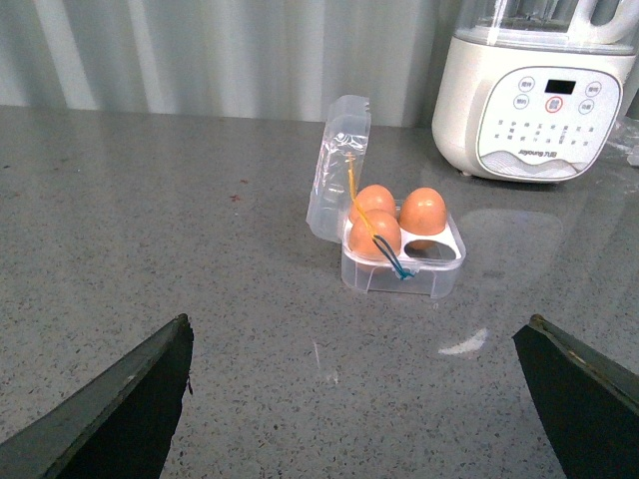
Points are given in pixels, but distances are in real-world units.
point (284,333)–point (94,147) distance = 47.2 cm
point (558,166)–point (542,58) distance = 13.0 cm
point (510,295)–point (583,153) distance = 26.1 cm
